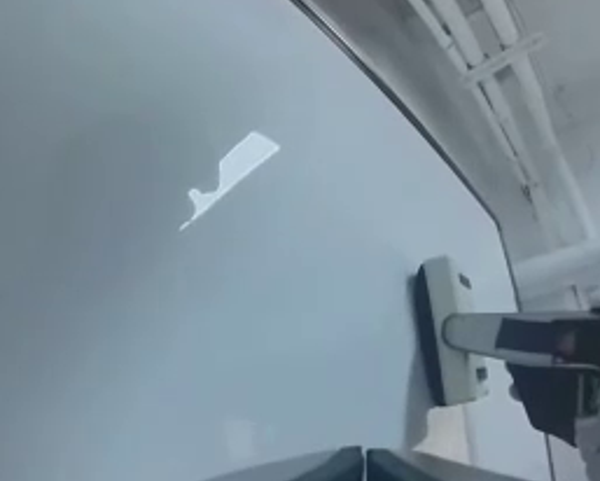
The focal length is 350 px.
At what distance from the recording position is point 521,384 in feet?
0.688

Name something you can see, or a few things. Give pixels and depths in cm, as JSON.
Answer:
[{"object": "eraser", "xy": [440, 344], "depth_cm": 23.1}]

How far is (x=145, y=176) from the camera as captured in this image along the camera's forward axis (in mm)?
143

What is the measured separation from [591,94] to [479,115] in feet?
2.994

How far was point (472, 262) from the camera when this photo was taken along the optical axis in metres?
0.410

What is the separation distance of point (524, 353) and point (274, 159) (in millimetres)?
187

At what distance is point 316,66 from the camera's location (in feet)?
0.939

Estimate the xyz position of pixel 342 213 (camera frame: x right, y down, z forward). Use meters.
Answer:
(0.028, -0.018, 0.234)

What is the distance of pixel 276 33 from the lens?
25.9cm

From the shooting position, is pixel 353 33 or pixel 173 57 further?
pixel 353 33

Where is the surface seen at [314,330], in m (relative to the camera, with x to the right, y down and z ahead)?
(0.007, 0.046, 0.177)

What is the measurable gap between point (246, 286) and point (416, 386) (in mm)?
147

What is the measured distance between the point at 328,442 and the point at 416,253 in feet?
0.618

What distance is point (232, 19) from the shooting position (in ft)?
0.736

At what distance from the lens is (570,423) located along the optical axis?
6.83 inches

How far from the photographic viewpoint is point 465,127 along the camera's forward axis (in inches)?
92.08

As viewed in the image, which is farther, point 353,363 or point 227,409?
point 353,363

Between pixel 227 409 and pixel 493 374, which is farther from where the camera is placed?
pixel 493 374
